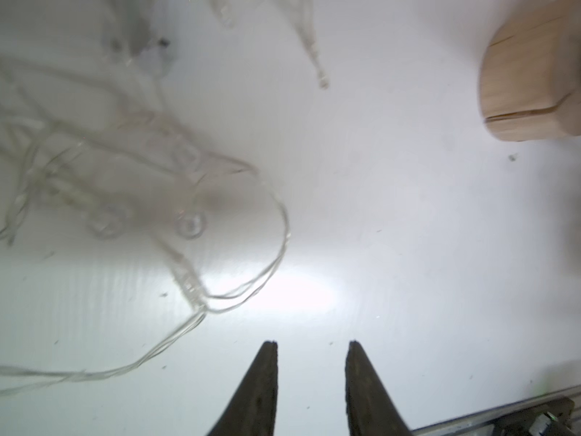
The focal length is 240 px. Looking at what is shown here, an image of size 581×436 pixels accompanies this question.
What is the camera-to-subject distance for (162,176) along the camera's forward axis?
0.14m

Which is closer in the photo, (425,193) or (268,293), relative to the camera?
(268,293)

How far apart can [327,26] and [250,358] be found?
211mm

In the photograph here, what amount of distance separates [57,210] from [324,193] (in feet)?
0.47

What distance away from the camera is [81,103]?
0.407ft

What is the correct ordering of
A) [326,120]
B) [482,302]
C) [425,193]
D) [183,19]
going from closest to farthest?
[183,19] < [326,120] < [425,193] < [482,302]

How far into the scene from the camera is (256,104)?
145 millimetres

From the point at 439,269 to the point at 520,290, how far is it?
0.14 m

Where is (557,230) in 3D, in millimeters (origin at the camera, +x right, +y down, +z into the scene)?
(324, 14, 264)

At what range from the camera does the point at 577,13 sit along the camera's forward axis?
0.473 feet

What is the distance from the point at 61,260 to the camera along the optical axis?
0.13 m

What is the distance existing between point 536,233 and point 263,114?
12.73 inches

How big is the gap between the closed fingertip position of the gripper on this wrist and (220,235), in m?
0.09

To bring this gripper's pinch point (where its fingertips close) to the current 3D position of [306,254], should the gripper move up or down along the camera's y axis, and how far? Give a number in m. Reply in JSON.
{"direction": "up", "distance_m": 0.026}

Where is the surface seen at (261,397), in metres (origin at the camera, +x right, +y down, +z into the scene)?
(-0.008, 0.047, 0.070)

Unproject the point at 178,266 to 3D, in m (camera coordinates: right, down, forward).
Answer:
(-0.065, 0.026, 0.150)

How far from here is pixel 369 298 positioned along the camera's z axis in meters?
0.20

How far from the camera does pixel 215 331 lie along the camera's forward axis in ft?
0.54

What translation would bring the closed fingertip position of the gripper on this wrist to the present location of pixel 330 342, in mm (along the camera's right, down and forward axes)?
(24, 43, 98)

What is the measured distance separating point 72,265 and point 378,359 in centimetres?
22.7

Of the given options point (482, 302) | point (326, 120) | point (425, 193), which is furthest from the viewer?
point (482, 302)

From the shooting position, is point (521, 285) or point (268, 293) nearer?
point (268, 293)

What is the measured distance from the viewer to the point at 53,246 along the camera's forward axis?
0.432 ft

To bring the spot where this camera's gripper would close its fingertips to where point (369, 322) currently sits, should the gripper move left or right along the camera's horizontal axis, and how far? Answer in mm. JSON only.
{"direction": "right", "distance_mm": 59}

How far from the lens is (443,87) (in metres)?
0.18

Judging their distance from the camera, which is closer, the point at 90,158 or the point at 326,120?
the point at 90,158

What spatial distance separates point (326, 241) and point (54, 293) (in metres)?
0.15
